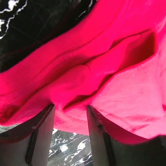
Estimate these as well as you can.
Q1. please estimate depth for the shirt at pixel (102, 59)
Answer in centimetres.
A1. 12.4 centimetres

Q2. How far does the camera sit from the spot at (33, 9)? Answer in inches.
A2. 3.4 inches

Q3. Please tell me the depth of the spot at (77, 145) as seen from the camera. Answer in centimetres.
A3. 24.1 centimetres

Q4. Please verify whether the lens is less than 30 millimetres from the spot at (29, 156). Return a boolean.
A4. false

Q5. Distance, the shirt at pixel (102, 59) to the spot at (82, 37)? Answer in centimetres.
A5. 2.7 centimetres

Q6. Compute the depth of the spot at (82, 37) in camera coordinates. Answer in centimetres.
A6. 10.6 centimetres

